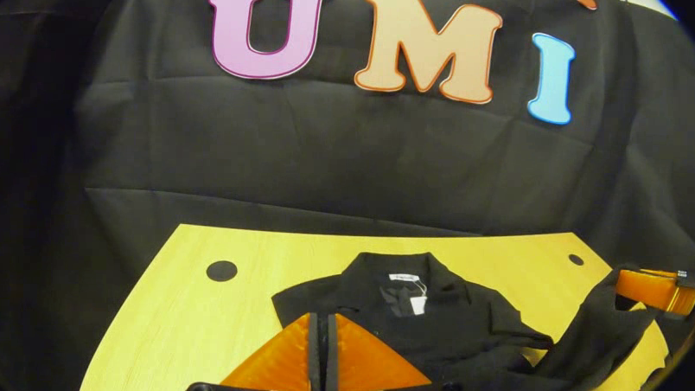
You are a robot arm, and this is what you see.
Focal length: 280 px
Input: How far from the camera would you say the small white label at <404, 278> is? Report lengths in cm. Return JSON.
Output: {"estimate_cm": 40.9}
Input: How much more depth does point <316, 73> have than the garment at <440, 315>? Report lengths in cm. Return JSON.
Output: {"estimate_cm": 22.1}
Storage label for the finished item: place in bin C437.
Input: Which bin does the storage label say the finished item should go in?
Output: It should go in bin C437.
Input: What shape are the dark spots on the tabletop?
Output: They are round, looking like ovals from this angle.
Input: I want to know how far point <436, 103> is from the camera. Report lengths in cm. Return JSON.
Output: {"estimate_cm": 57.4}
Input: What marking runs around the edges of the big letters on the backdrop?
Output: Each letter has a darker outline along its edge.
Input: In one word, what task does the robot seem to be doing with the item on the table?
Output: Folding
